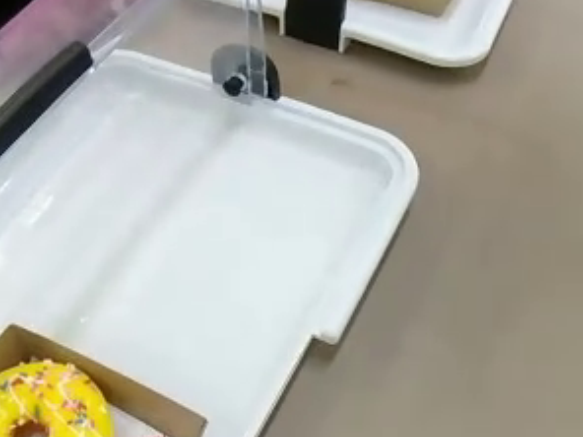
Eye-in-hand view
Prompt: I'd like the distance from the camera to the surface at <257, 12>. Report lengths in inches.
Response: 19.0 inches.

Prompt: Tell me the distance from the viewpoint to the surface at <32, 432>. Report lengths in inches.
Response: 15.0 inches.

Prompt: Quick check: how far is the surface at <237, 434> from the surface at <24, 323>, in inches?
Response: 6.5 inches.

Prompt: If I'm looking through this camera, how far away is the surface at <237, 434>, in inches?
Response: 15.6 inches.

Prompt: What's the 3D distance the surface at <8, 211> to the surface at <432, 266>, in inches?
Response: 12.3 inches.

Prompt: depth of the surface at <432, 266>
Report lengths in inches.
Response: 19.2 inches.

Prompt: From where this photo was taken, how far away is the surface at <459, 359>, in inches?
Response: 17.4 inches.

